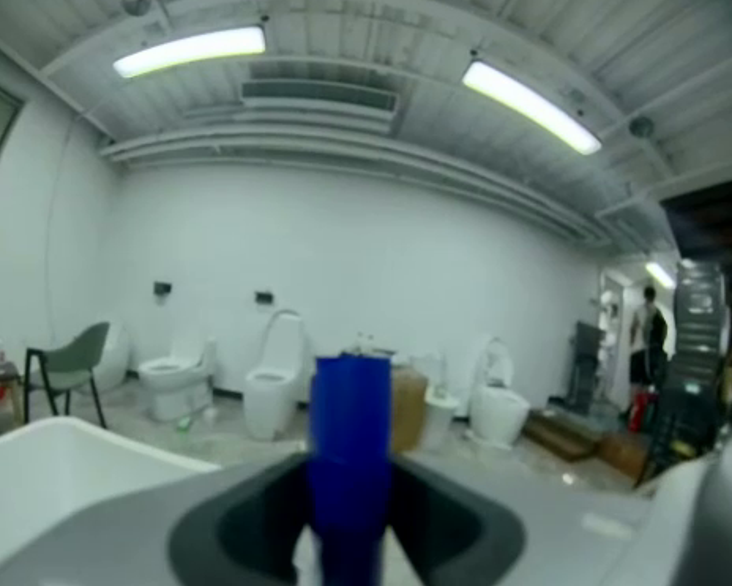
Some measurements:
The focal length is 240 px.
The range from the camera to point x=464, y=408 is 92 in.
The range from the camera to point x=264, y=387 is 55 in.
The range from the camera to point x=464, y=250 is 99 in.
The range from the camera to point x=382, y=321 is 90 in.
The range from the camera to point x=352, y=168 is 93 in.
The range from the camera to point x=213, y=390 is 77 in.
